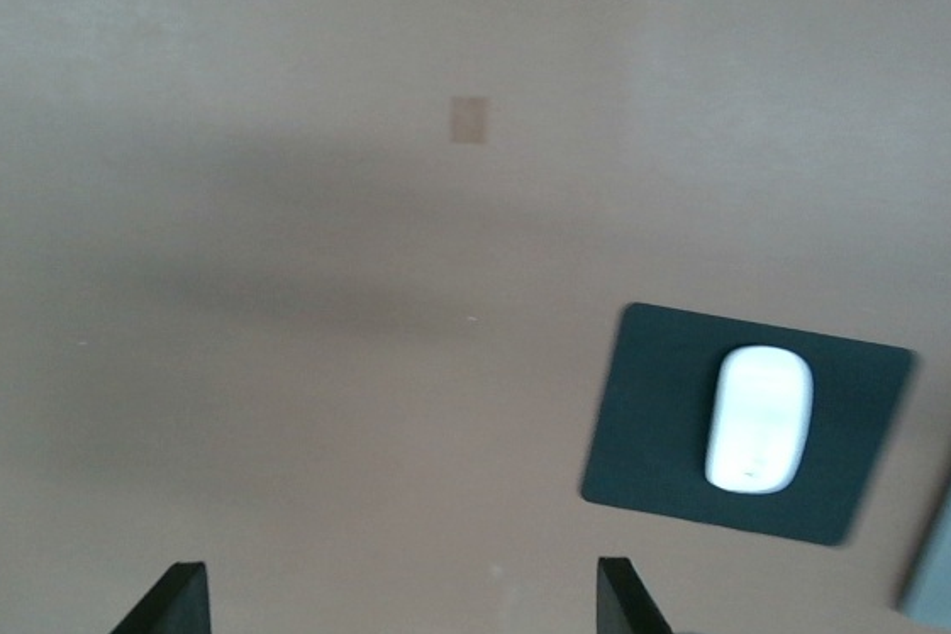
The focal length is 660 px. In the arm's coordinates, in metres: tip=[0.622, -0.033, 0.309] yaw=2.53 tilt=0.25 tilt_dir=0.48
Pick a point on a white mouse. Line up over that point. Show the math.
White mouse: at (760, 421)
Spot straight below the gripper: (484, 274)
Error right in the picture ≈ 0.193 m
Error up in the picture ≈ -0.098 m
Picture right, in the arm's axes = (cos(yaw), sin(yaw)) = (cos(2.53), sin(2.53)) = (-0.819, 0.574)
Picture up, in the arm's axes = (-sin(yaw), cos(yaw)) = (-0.574, -0.819)
Move = error right × picture right + error up × picture up = 0.193 × (-0.819, 0.574) + (-0.098) × (-0.574, -0.819) = (-0.102, 0.191) m
Goal = tip + move = (0.622, -0.033) + (-0.102, 0.191) = (0.520, 0.158) m
Distance to move = √((-0.102)² + 0.191²) = 0.217 m
Lined up before moving (within 0.02 m)? 0.217 ≥ 0.02, so no
